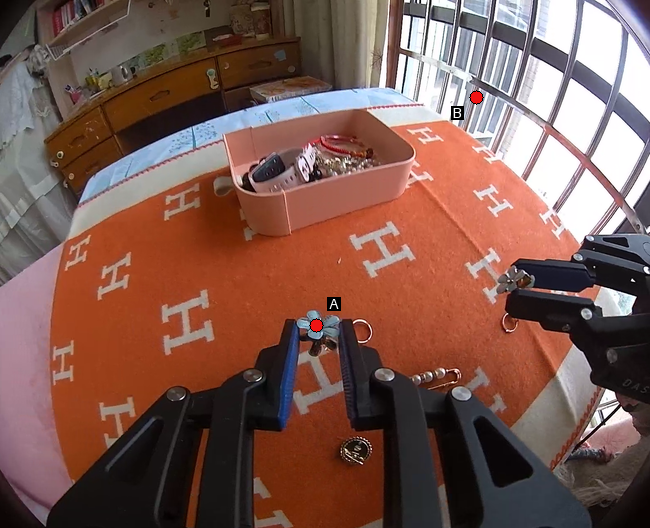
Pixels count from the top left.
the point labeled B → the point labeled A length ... 29.4 inches
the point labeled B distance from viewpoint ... 19.5 inches
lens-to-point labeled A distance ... 4.8 inches
